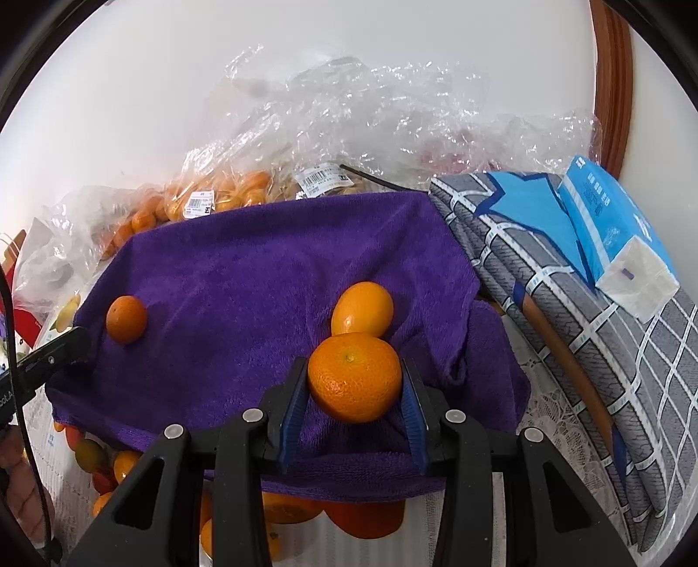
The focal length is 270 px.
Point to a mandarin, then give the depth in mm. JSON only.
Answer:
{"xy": [354, 377], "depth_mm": 98}

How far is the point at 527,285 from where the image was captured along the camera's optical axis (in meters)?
0.132

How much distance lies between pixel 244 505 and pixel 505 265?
0.172m

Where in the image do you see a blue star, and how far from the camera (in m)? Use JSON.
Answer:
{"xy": [536, 206], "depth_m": 0.187}

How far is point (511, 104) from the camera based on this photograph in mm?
273

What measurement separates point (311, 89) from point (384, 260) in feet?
0.851

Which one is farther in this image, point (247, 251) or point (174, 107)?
point (174, 107)

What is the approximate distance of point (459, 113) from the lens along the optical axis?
261 millimetres

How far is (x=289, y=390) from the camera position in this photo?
3.62 inches

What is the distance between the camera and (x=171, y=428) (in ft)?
0.205

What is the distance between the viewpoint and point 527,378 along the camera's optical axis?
12.5cm

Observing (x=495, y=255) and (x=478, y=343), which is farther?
(x=495, y=255)

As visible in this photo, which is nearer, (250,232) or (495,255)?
(495,255)

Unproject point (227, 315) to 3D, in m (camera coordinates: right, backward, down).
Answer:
(-0.092, -0.180, 0.014)

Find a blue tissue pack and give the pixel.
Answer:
(611,236)

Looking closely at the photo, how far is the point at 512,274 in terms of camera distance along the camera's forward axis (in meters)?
0.145

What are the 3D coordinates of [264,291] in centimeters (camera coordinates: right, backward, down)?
(-6.7, -19.2, -0.4)

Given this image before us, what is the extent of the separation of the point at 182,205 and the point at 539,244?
1.284 ft

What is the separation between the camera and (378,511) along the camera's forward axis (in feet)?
0.315

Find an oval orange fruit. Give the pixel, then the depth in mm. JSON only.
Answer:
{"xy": [362, 309], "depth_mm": 141}

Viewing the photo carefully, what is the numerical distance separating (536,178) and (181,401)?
371mm
